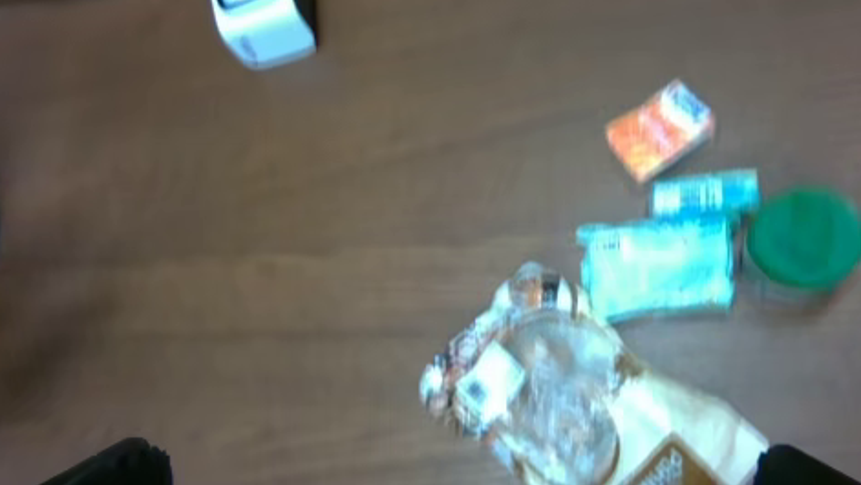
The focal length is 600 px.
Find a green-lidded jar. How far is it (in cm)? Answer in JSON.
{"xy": [805, 238], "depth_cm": 37.1}
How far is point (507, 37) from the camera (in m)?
0.57
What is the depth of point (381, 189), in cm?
56.8
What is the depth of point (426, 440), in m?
0.49
